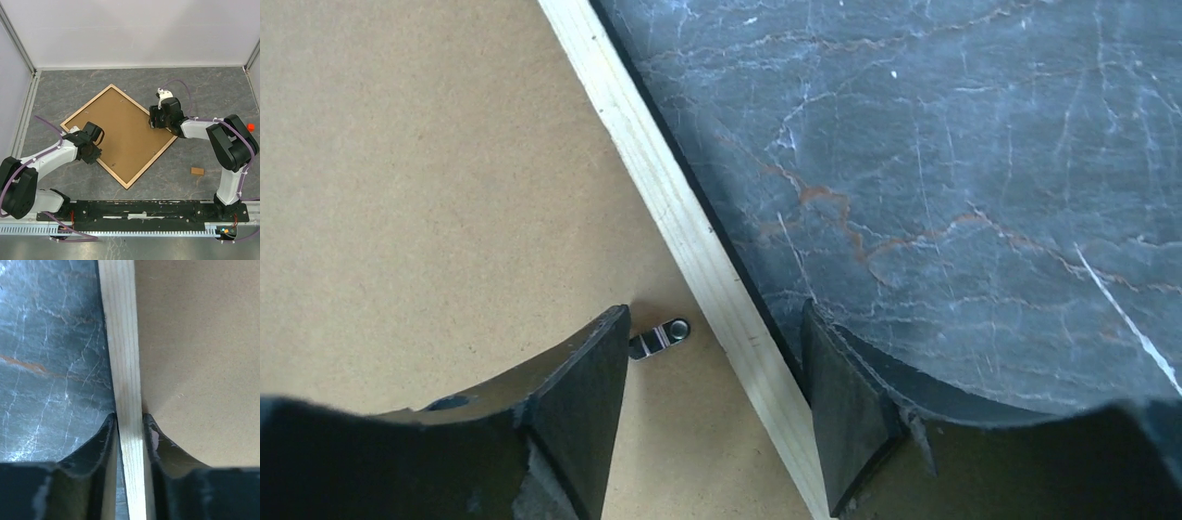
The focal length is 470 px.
> Which side of the fingers is the small metal clip at 660,338 on, and how far over? In inches, please.
0.7 inches left
> Along the viewing direction, how far away is the small metal clip at 660,338?
(A) 4.2 inches (B) 6.1 inches
(B)
